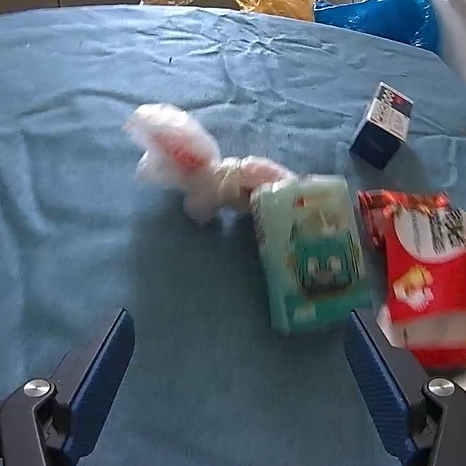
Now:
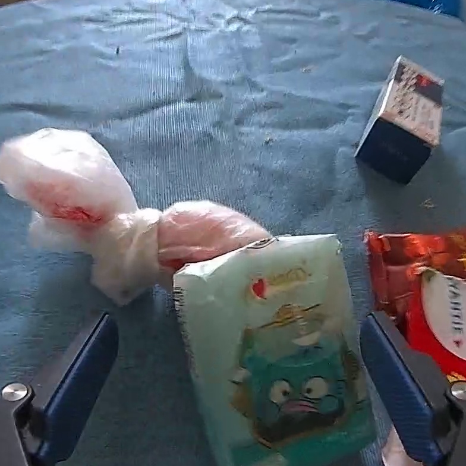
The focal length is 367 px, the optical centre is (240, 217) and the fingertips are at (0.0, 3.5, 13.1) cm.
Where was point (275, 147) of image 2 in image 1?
[295, 138]
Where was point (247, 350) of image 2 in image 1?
[294, 235]
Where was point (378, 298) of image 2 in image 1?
[367, 231]
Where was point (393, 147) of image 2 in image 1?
[375, 142]
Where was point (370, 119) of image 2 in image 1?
[358, 125]
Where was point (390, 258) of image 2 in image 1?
[372, 206]
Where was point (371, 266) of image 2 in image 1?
[361, 211]
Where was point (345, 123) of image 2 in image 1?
[341, 127]
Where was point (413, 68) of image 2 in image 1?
[391, 91]
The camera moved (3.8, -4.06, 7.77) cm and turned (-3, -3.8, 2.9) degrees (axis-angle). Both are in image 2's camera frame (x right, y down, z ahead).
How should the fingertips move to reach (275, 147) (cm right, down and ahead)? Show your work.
Same point in image 1: (295, 138)
Lens distortion: small
With the camera's turn undone = (295, 138) rotated by (3, 3.8, -2.9) degrees = (316, 113)
Shift in x = 316 - 275 = 41 px
Pixels from centre = 316 - 240 = 76 px
Depth = (focal length * move right - pixels from centre * move ahead) / shift = (367 * 3.8 - 76 * 7.77) / 41 = (1394.6 - 590.52) / 41 = 804.08 / 41 = 19.6 cm
Right of the camera = (x - centre x) * depth / focal length = (275 - 240) * 19.6 / 367 = 1.9 cm
Down from the camera = (y - centre y) * depth / focal length = (147 - 217) * 19.6 / 367 = -3.7 cm
From the fingertips = (right, down, depth) - fingertips = (1.9, -3.7, 19.6) - (0.0, 3.5, 13.1) = (1.9, -7.2, 6.5) cm
If I closed now, would that point be between the fingertips? no
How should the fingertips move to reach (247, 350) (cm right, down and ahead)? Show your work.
Same point in image 1: (294, 235)
Lens distortion: small
With the camera's turn undone = (294, 235) rotated by (3, 3.8, -2.9) degrees = (319, 212)
Shift in y = 212 - 350 = -138 px
Pixels from centre = 212 - 217 = -5 px
Depth = (focal length * move down - pixels from centre * move ahead) / shift = (367 * (-4.06) - (-5) * 7.77) / (-138) = (-1490.02 - (-38.85)) / (-138) = -1451.17 / (-138) = 10.5 cm
Right of the camera: about 0.2 cm
Down from the camera: about 4.0 cm
From the fingertips = (right, down, depth) - fingertips = (0.2, 4.0, 10.5) - (0.0, 3.5, 13.1) = (0.2, 0.5, -2.6) cm
If I closed now, would that point be between the fingertips? maybe
